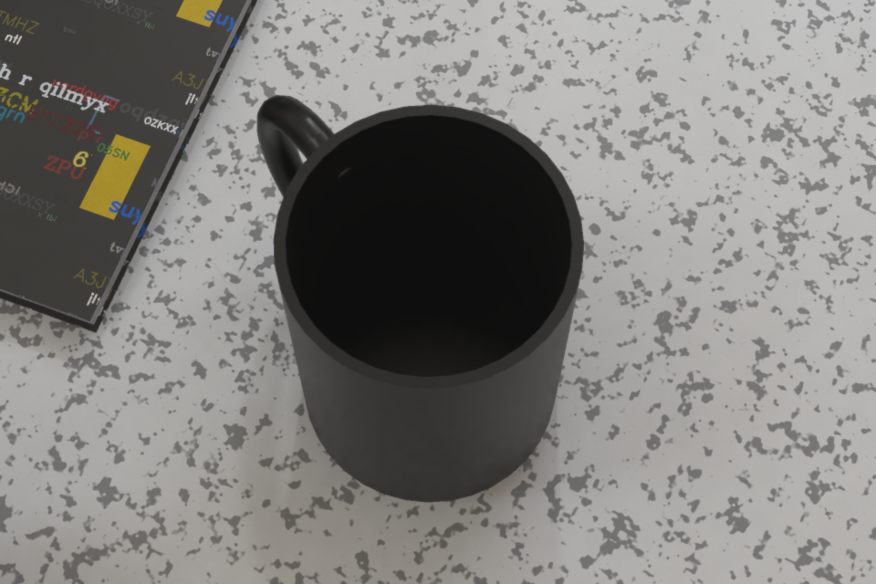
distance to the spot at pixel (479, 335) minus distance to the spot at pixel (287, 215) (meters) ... 0.09
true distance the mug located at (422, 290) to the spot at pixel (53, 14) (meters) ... 0.15
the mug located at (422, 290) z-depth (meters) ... 0.51
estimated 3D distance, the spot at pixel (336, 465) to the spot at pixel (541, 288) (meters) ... 0.08
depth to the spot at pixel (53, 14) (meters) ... 0.54
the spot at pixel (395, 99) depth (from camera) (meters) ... 0.54
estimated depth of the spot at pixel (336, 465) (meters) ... 0.50
